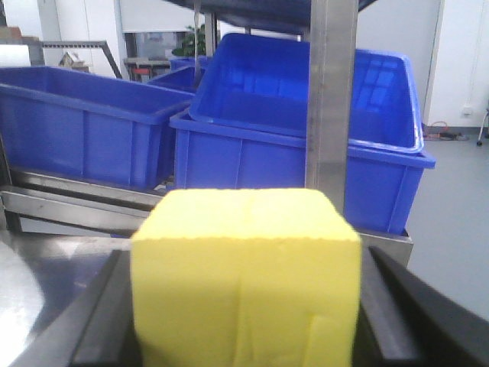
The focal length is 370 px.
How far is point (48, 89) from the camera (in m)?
0.899
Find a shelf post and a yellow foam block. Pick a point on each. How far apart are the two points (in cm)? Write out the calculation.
Shelf post: at (332, 92), depth ≈ 53.3 cm
Yellow foam block: at (245, 298), depth ≈ 7.9 cm
Difference in the image plane ≈ 18.7 cm
Depth difference = 53.3 - 7.9 = 45.4 cm
Distance = sqrt(difference in the image plane^2 + depth difference^2) = sqrt(18.7^2 + 45.4^2) = 49.1 cm
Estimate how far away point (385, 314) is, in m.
0.083
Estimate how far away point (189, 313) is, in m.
0.080
